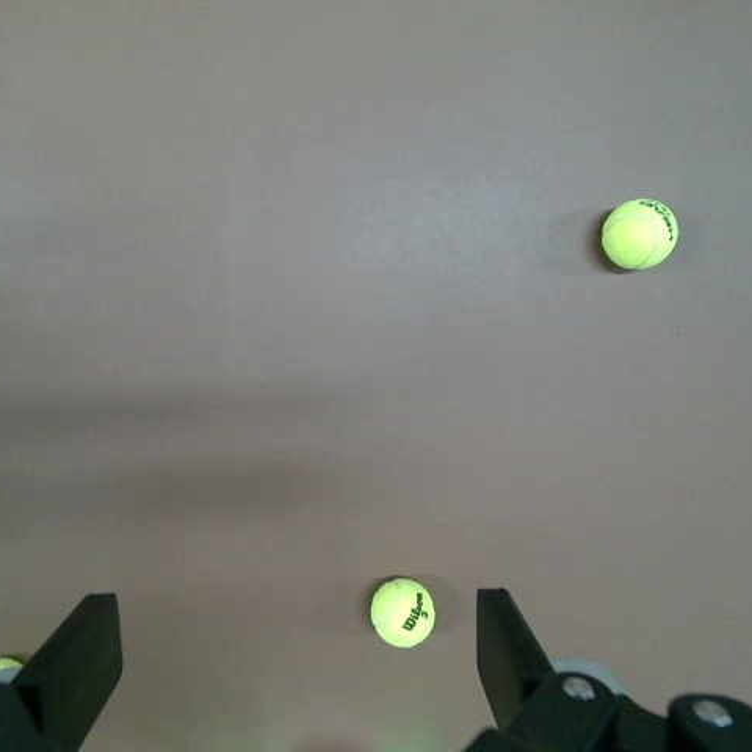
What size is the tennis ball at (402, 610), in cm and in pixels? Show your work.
True span ≈ 6.8 cm
Endpoints: (388, 581), (418, 643)
Apparent span = √((418 - 388)² + (643 - 581)²) = 69 px
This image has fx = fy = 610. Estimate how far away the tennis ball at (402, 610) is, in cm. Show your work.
Distance = focal length × true span / apparent span = 610 × 6.8 / 69 = 60.1 cm
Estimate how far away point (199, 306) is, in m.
0.642
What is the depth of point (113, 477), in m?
0.671
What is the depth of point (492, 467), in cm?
65.7
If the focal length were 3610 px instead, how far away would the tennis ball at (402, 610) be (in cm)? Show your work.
Distance = focal length × true span / apparent span = 3610 × 6.8 / 69 = 355.8 cm
